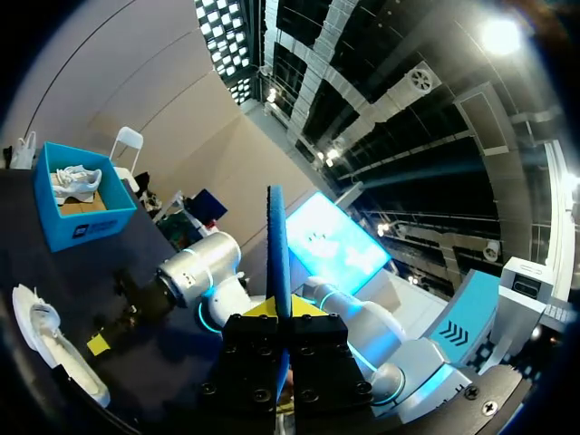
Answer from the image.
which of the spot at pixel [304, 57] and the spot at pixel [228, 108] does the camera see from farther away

For the spot at pixel [304, 57] versus the spot at pixel [228, 108], the deeper object is the spot at pixel [304, 57].

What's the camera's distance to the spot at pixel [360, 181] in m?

From the lens, the spot at pixel [360, 181] is about 7.67 metres away.

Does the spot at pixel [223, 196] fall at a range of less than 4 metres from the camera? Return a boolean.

true

